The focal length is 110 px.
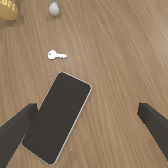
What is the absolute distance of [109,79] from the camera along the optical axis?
20.8 centimetres

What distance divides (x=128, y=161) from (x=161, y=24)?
0.827 ft

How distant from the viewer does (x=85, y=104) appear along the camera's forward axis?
0.672 ft

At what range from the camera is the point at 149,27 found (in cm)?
21.6

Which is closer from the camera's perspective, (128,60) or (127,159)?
(127,159)

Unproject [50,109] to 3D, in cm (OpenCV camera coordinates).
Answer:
(-5.9, 4.7, 20.5)

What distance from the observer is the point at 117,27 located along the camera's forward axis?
8.95 inches

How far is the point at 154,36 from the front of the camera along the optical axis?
0.211 metres

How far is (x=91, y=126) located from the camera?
0.196 metres

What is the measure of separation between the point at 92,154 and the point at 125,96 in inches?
4.40

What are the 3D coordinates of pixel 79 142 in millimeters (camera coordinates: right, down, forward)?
(-7, 100, 193)

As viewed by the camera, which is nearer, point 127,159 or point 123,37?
point 127,159

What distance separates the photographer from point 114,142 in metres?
0.184

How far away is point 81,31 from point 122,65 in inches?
4.41

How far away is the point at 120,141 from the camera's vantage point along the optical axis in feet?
0.602

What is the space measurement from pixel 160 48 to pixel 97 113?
0.540 ft
